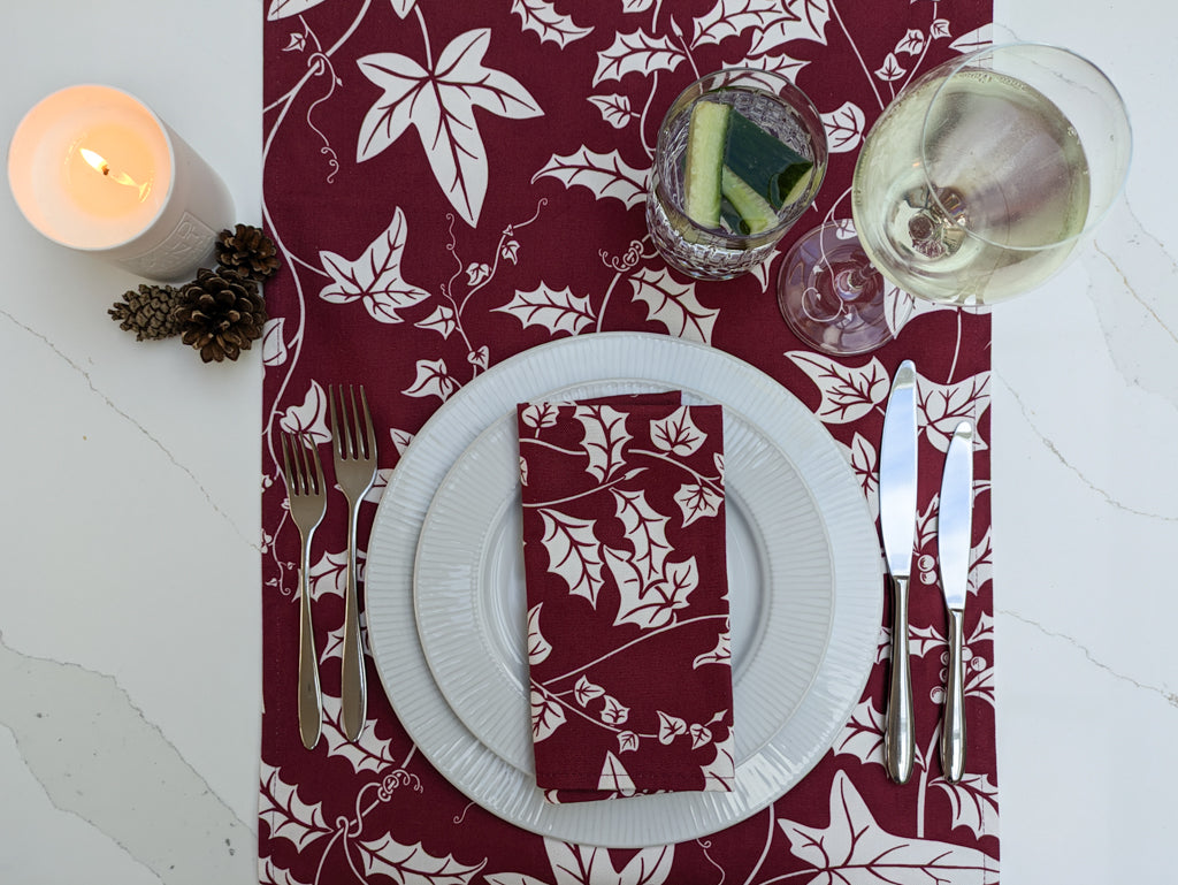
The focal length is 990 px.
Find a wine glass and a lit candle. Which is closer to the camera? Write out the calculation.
Wine glass: at (962, 196), depth ≈ 48.1 cm
Lit candle: at (116, 184), depth ≈ 53.1 cm
Compare the depths: 48.1 < 53.1
Closer: wine glass
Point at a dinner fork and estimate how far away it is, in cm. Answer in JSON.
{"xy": [352, 487], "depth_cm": 55.4}
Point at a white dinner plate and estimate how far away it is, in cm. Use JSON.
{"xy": [740, 410], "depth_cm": 53.8}
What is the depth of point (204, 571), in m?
0.569
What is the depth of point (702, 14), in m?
0.573
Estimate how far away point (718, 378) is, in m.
0.539
